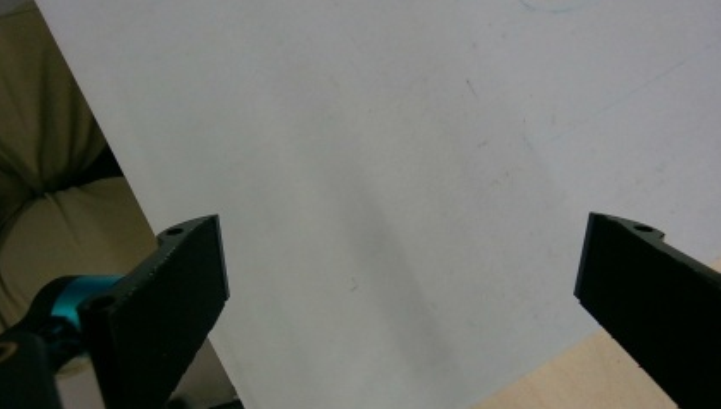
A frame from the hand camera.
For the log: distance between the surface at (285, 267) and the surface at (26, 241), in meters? 0.306 meters
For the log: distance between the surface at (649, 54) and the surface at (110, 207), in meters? 0.486 meters
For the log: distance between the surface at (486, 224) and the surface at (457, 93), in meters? 0.091 meters
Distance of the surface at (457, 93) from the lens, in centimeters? 25.6 centimeters
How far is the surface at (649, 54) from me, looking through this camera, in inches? 10.1 inches
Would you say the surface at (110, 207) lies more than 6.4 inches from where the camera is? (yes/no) Yes
